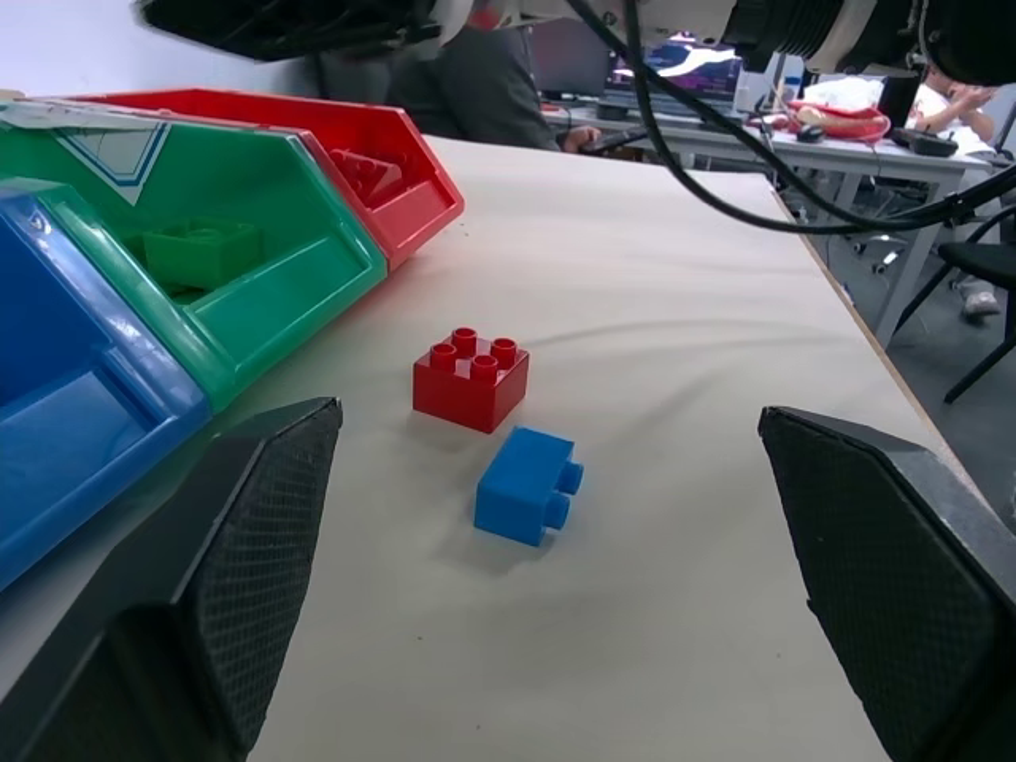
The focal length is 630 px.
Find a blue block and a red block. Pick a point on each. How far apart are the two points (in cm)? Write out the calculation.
Blue block: at (524, 491), depth ≈ 16.5 cm
Red block: at (470, 380), depth ≈ 21.0 cm
Gap in the image plane ≈ 3.4 cm
Depth gap = 21.0 - 16.5 = 4.5 cm
Total distance = sqrt(gap in the image plane^2 + depth gap^2) = sqrt(3.4^2 + 4.5^2) = 5.6 cm
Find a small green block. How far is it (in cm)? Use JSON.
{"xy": [202, 253], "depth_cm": 23.7}
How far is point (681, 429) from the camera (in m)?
0.223
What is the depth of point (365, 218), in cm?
26.3
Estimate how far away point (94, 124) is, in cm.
24.8
